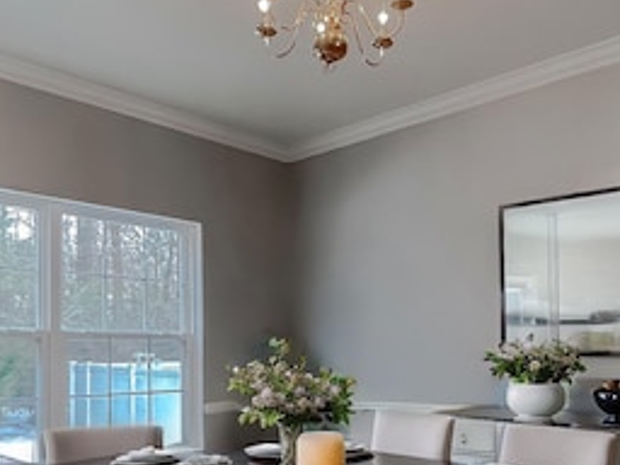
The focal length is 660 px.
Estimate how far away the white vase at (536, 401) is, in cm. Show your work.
Edge pixels: (505, 400), (566, 403)
True span ≈ 29.7 cm
Apparent span = √((566 − 505)² + (403 − 400)²) = 61 px
Depth = focal length × true span ÷ apparent span = 660 × 29.7 ÷ 61 = 321.3 cm
